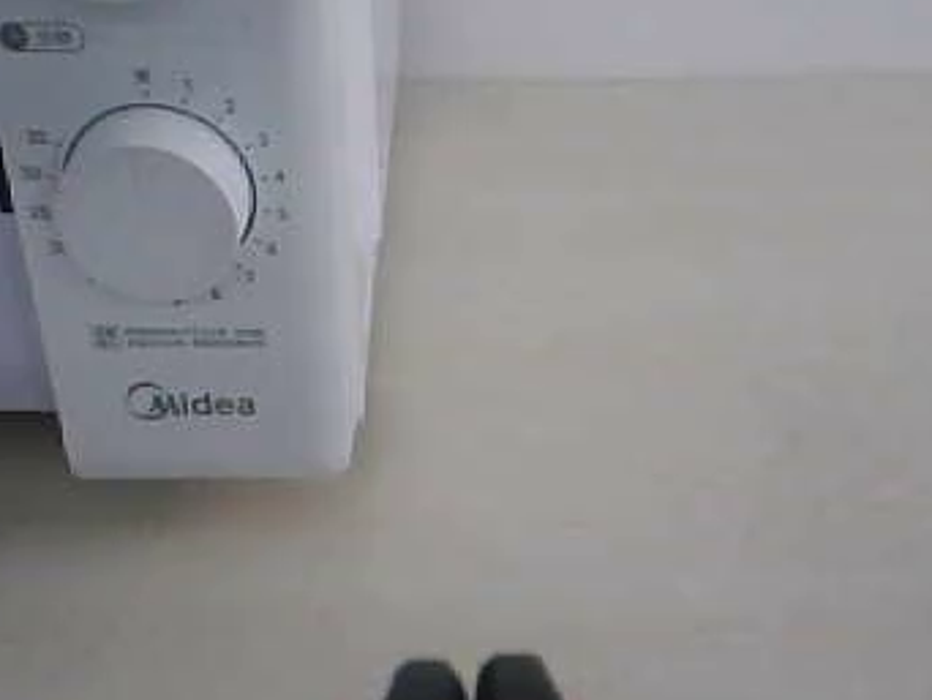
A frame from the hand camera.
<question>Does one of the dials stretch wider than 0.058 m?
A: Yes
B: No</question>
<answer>B</answer>
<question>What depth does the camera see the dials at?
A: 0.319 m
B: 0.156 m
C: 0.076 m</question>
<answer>A</answer>
